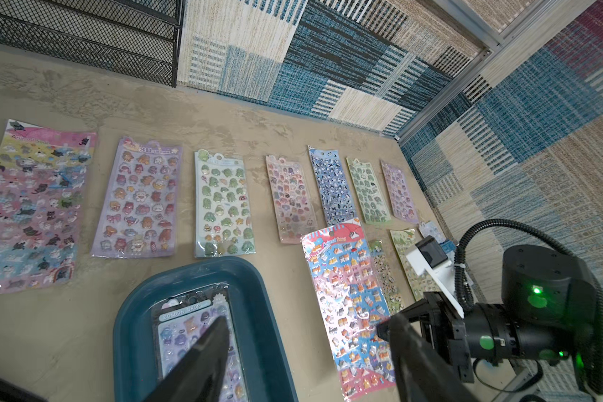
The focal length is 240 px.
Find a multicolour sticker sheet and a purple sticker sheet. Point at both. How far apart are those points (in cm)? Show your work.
Multicolour sticker sheet: at (346, 307), depth ≈ 35.1 cm
Purple sticker sheet: at (137, 200), depth ≈ 36.5 cm
Difference across the image ≈ 34.9 cm
Depth difference = 36.5 − 35.1 = 1.4 cm
Total distance = √(difference across the image² + depth difference²) = √(34.9² + 1.4²) = 34.9 cm
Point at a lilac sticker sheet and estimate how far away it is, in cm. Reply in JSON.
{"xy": [187, 325], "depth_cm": 32.0}
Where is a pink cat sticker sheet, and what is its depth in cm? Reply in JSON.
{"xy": [32, 207], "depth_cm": 30.0}
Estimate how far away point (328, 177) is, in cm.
60.2
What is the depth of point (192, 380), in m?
0.06
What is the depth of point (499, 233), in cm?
66.8
